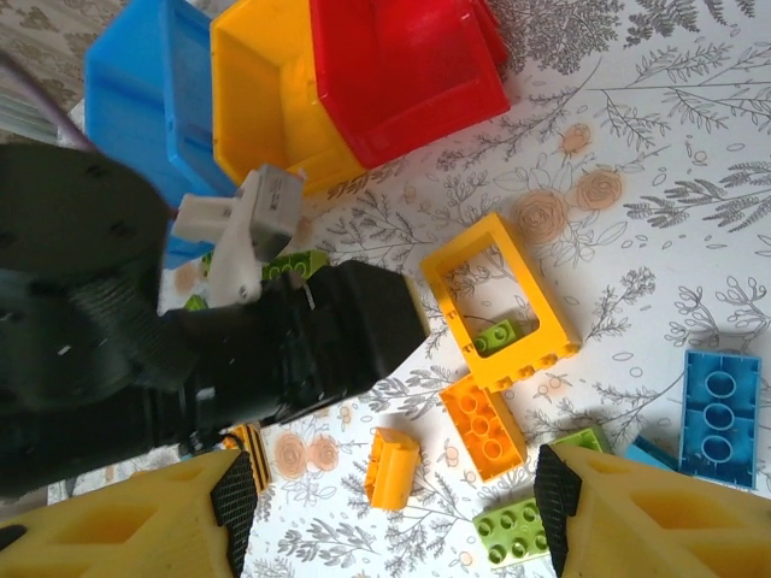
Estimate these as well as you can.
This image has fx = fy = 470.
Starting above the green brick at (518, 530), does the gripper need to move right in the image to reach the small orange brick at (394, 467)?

No.

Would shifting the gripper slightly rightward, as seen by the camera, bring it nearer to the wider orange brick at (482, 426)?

Yes.

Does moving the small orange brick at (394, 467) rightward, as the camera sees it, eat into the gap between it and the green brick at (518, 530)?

Yes.

